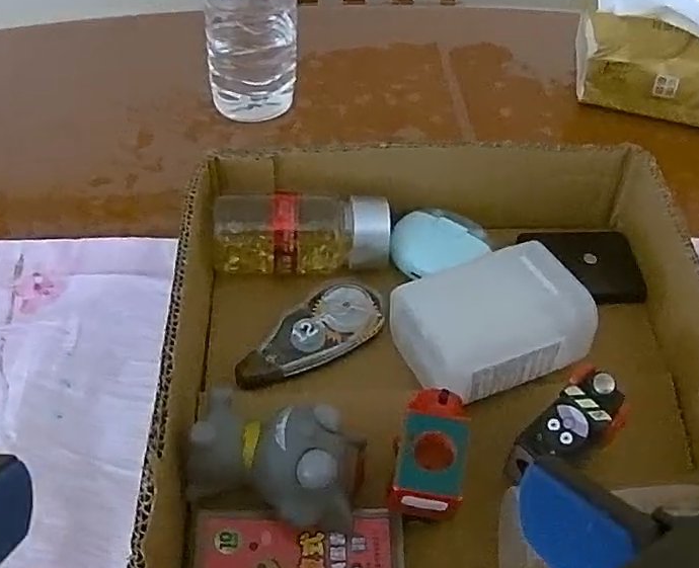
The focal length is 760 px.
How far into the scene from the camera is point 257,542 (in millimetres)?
303

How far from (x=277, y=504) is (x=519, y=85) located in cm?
40.8

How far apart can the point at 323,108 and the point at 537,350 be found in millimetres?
284

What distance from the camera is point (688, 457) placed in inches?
13.41

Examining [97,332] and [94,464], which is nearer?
[94,464]

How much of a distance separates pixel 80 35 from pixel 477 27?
35.6cm

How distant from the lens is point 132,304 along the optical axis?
41.4 cm

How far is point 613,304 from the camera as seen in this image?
0.409m

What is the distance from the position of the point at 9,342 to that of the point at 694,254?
0.370 meters

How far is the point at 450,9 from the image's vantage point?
25.93 inches

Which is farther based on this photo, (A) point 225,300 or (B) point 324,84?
(B) point 324,84

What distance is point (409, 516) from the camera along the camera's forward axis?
0.314 meters

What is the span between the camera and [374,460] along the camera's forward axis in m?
0.342

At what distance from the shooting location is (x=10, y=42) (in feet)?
2.041

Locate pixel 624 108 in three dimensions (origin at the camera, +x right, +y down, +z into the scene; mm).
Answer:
(216, -135, 550)

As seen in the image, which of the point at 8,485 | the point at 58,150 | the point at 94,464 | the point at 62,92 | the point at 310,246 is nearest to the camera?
the point at 8,485

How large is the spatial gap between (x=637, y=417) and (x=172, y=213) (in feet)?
0.997

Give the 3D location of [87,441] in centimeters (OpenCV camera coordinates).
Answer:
(-13.0, 8.0, 35.6)

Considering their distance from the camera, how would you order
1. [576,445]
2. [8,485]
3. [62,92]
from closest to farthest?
1. [8,485]
2. [576,445]
3. [62,92]

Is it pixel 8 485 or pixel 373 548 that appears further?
pixel 373 548

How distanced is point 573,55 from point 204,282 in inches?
16.08

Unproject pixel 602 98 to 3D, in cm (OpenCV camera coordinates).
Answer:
(19.8, -14.2, 55.0)

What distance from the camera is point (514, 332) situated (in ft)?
1.118
